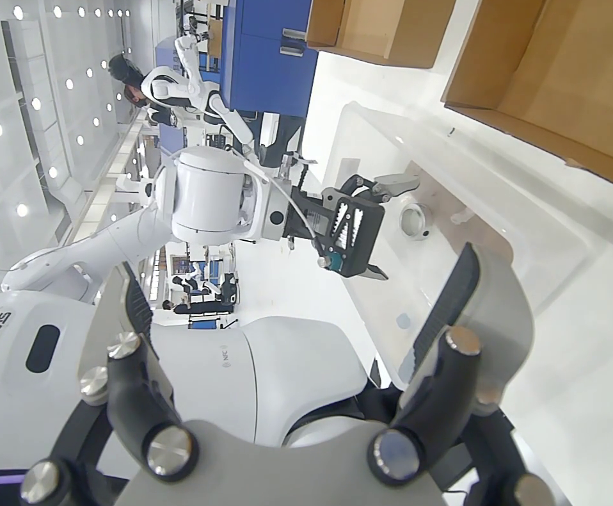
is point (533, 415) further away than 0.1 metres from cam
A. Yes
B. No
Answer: A
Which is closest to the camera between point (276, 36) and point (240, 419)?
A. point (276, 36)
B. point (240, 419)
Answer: B
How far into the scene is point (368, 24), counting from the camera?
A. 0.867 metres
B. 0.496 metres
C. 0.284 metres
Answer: B
